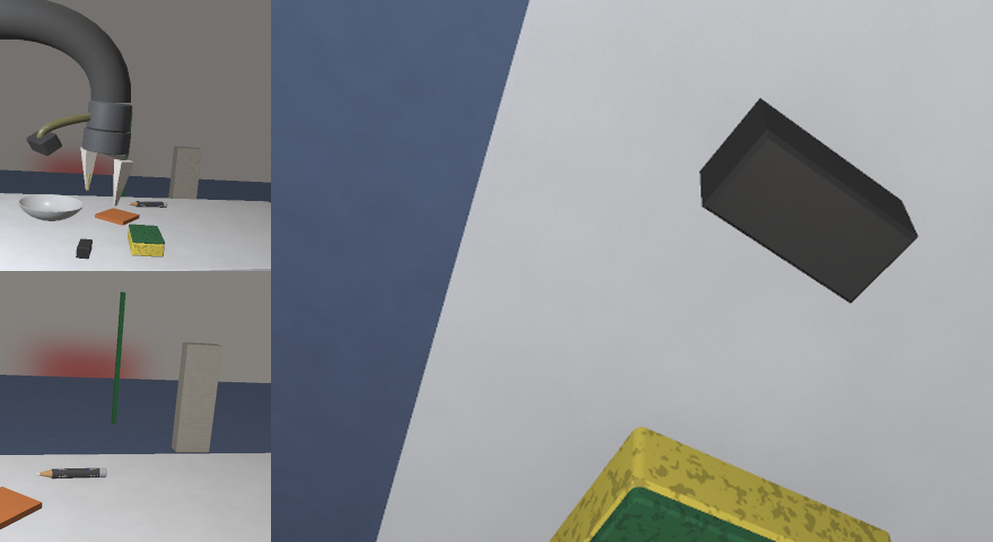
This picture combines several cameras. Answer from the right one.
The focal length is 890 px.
The z-distance from the camera to the block at [806, 203] is 20.0 centimetres.
The depth at pixel [659, 87] is 20.8 centimetres.
The distance from the camera to pixel [875, 366] is 25.0 centimetres.
